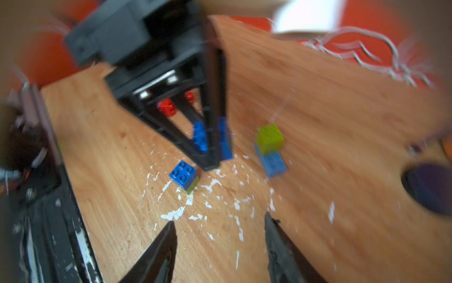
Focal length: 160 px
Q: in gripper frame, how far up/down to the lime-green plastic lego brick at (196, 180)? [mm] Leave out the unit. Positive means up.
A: -94
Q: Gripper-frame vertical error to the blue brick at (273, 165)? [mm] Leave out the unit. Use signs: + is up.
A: -74
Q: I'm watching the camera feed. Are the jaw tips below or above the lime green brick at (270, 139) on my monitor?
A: below
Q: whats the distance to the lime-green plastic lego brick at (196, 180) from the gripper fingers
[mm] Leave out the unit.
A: 183
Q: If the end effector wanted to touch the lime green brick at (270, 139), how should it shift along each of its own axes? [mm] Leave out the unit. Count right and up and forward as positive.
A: (+83, -34, +179)
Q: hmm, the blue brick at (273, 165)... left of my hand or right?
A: right
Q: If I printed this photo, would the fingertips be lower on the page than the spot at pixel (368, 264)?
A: no
